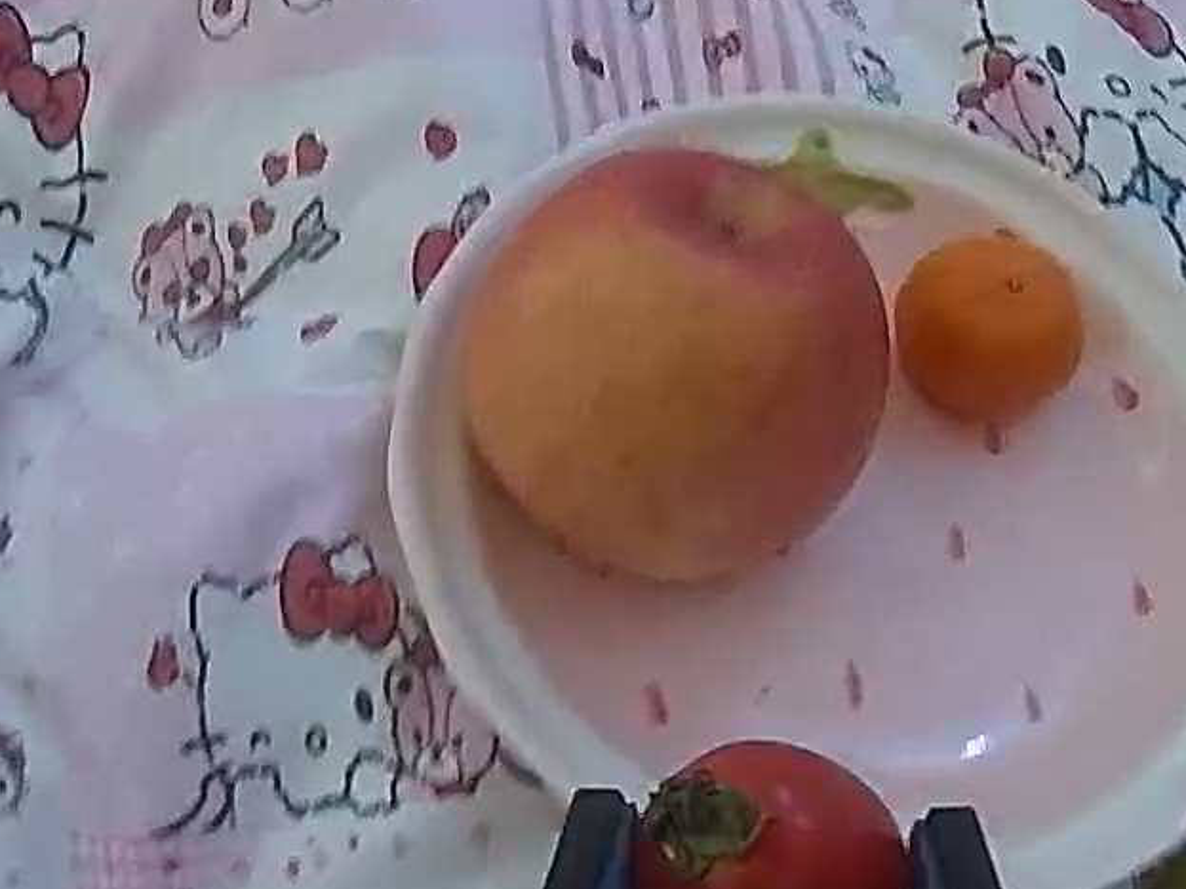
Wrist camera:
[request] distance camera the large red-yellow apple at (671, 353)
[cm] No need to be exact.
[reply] Roughly 19 centimeters
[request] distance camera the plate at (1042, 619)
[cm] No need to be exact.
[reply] Roughly 26 centimeters
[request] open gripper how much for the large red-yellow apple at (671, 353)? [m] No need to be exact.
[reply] Roughly 0.08 meters
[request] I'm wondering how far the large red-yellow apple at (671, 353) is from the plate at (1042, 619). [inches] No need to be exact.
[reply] Roughly 5 inches
